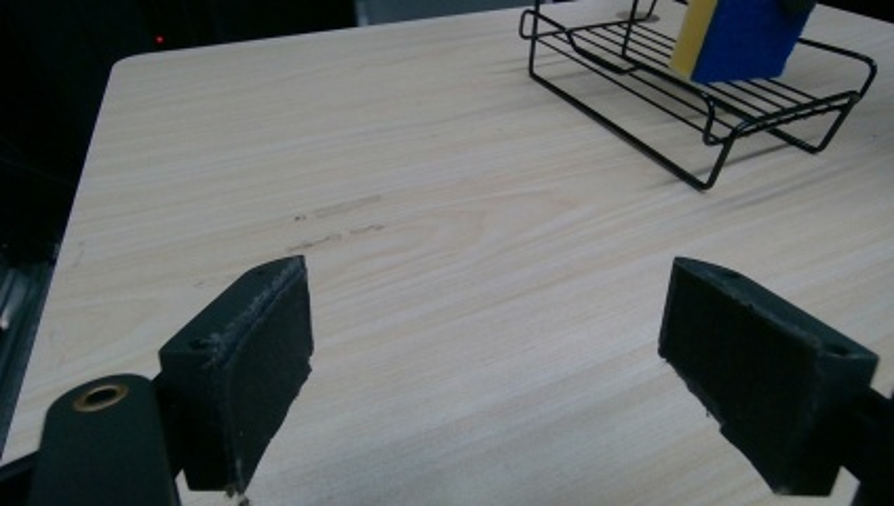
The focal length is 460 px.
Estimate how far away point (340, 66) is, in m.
0.422
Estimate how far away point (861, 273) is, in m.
0.232
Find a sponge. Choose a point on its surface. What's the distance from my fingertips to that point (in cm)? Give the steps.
Where the fingertips would meet: pixel (486, 283), depth ≈ 11.4 cm
Sponge: pixel (739, 36), depth ≈ 30.0 cm
Forward = object depth − fingertip depth = 30.0 − 11.4 = 18.6 cm
Right of the fingertips ≈ 18.3 cm
Down from the fingertips ≈ -15.1 cm
Straight-line distance = √(forward² + right² + down²) = √(18.6² + 18.3² + (-15.1)²) = 30.1 cm
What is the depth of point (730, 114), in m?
0.354
